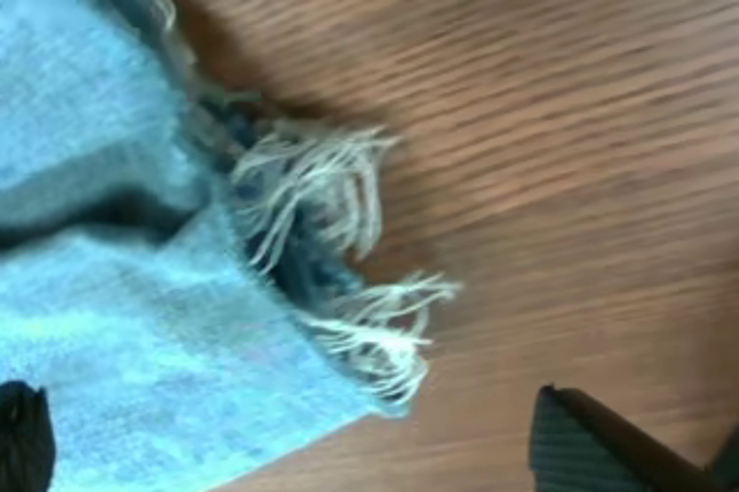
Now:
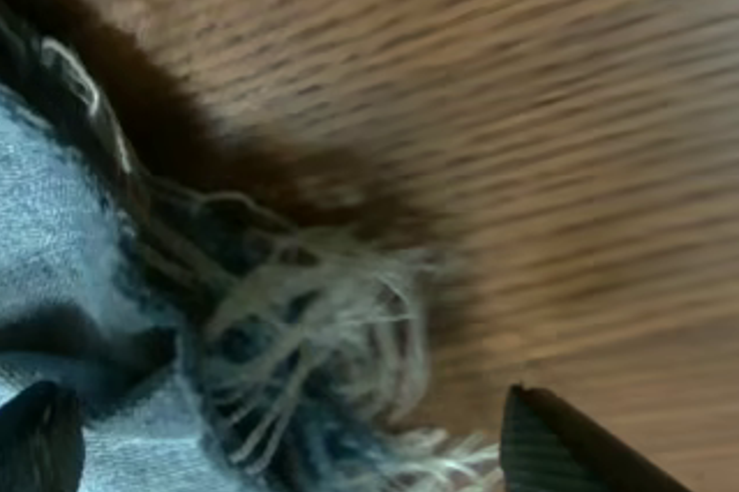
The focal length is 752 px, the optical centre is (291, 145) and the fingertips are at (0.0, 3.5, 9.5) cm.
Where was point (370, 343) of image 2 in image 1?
[339, 193]
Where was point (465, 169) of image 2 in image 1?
[393, 82]
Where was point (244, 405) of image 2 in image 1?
[256, 226]
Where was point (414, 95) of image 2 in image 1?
[358, 32]
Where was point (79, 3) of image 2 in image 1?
out of view
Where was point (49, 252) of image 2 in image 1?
[125, 143]
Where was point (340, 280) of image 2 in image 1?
[317, 160]
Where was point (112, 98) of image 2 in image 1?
[179, 17]
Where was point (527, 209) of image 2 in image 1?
[435, 110]
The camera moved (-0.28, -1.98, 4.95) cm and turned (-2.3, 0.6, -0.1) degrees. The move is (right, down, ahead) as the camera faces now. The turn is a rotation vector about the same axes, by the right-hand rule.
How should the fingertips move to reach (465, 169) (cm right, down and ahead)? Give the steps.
Same point in image 1: (393, 82)
Lens distortion: small
Corrected for the turn = (393, 82) rotated by (2.3, -0.6, 0.1) degrees = (386, 52)
Shift in y = 52 − 169 = -117 px
Pixels from centre = 52 − 145 = -93 px
Depth = (focal length × move down − pixels from centre × move ahead) / shift = (752 × (-1.98) − (-93) × 4.95) / (-117) = (-1488.96 − (-460.35)) / (-117) = -1028.61 / (-117) = 8.8 cm
Right of the camera = (x − centre x) × depth / focal length = (465 − 291) × 8.8 / 752 = 2.0 cm
Down from the camera = (y − centre y) × depth / focal length = (169 − 145) × 8.8 / 752 = 0.3 cm
From the fingertips = (right, down, depth) − fingertips = (2.0, 0.3, 8.8) − (0.0, 3.5, 9.5) = (2.0, -3.2, -0.7) cm
Between the fingers? no
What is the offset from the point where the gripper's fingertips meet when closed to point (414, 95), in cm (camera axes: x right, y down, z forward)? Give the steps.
Same point in image 1: (358, 32)
Lens distortion: small
Corrected for the turn = (358, 32) rotated by (2.3, -0.6, 0.1) degrees = (351, 1)
Shift in y = 1 − 95 = -94 px
Pixels from centre = 1 − 145 = -144 px
Depth = (focal length × move down − pixels from centre × move ahead) / shift = (752 × (-1.98) − (-144) × 4.95) / (-94) = (-1488.96 − (-712.8)) / (-94) = -776.16 / (-94) = 8.3 cm
Right of the camera = (x − centre x) × depth / focal length = (414 − 291) × 8.3 / 752 = 1.4 cm
Down from the camera = (y − centre y) × depth / focal length = (95 − 145) × 8.3 / 752 = -0.6 cm
From the fingertips = (right, down, depth) − fingertips = (1.4, -0.6, 8.3) − (0.0, 3.5, 9.5) = (1.4, -4.1, -1.2) cm
Between the fingers? no
